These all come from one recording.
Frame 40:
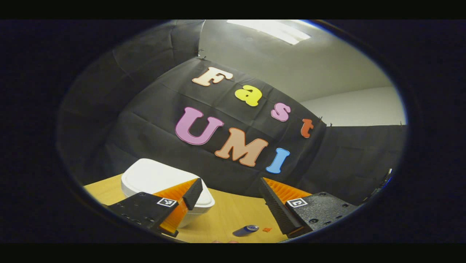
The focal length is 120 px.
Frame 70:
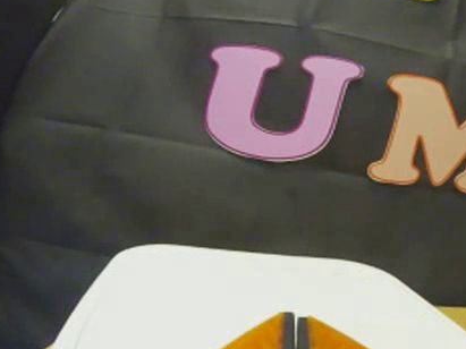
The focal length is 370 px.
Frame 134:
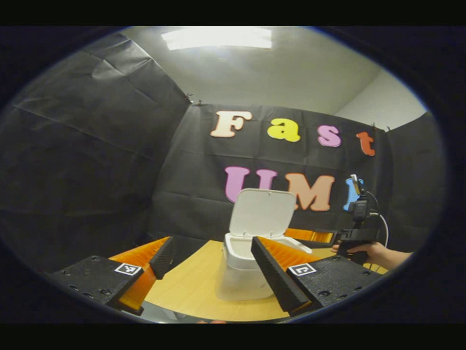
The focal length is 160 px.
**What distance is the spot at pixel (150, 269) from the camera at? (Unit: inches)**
Approximately 2.7 inches.

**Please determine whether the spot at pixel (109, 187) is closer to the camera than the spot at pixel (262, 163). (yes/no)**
Yes.

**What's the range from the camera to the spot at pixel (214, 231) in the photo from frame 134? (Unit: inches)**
Approximately 35.0 inches.

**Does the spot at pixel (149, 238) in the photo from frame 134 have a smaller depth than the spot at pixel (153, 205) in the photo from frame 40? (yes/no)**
No.

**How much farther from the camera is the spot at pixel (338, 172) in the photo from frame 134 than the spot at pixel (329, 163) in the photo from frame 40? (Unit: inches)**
10.5 inches.

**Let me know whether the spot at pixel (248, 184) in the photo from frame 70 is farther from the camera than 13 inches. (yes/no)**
Yes.

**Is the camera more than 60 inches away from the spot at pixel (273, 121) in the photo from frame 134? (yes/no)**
No.

